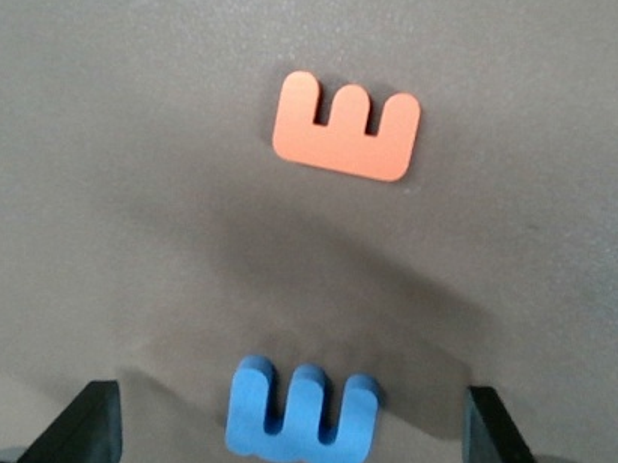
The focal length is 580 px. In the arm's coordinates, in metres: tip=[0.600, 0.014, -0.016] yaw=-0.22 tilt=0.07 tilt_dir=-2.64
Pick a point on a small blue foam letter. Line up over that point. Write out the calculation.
Small blue foam letter: at (296, 438)
Going straight down, the gripper lands at: (293, 413)
Error right in the image ≈ 0.003 m
Error up in the image ≈ 0.003 m
Image right, in the arm's axes = (cos(yaw), sin(yaw)) = (cos(-0.22), sin(-0.22)) = (0.976, -0.218)
Image up, in the arm's axes = (-sin(yaw), cos(yaw)) = (0.218, 0.976)
Move = error right * image right + error up * image up = 0.003 * (0.976, -0.218) + 0.003 * (0.218, 0.976) = (0.004, 0.002) m
New position = tip + move = (0.600, 0.014) + (0.004, 0.002) = (0.604, 0.016) m
Distance to move = sqrt(0.004^2 + 0.002^2) = 0.004 m
Lined up already (within 0.02 m)? 0.004 < 0.02, so yes
